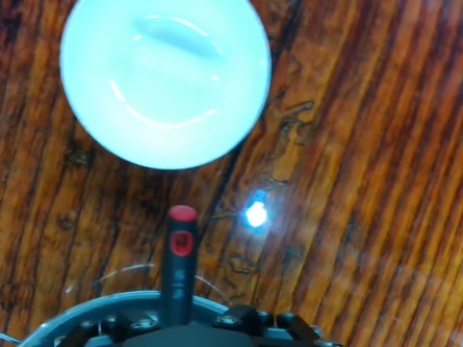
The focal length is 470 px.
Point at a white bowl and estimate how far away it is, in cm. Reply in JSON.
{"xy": [164, 58], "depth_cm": 41.2}
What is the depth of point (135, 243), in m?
0.443
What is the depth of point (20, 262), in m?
0.435
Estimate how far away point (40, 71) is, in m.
0.415
